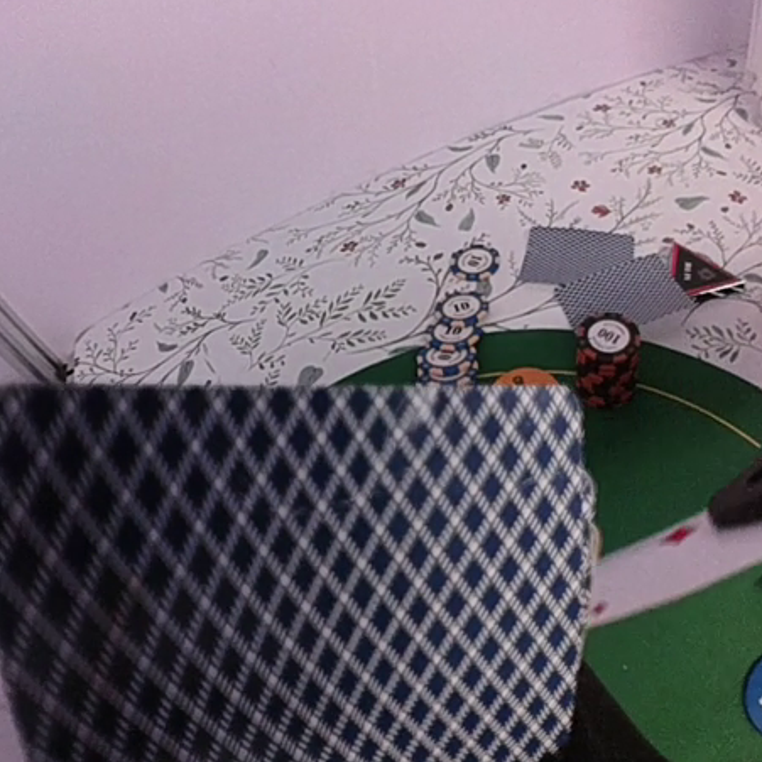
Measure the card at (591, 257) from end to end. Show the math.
Real span ≈ 8.1 cm
Endpoints: (525, 254), (628, 260)
Span in the image = √((628 − 525)² + (260 − 254)²) = 103 px
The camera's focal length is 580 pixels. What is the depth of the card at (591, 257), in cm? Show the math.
Depth = focal length × real span ÷ span in the image = 580 × 8.1 ÷ 103 = 45.6 cm
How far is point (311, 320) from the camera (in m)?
0.45
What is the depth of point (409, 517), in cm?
5.2
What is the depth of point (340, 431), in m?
0.05
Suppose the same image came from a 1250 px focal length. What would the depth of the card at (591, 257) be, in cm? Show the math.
Depth = focal length × real span ÷ span in the image = 1250 × 8.1 ÷ 103 = 98.3 cm
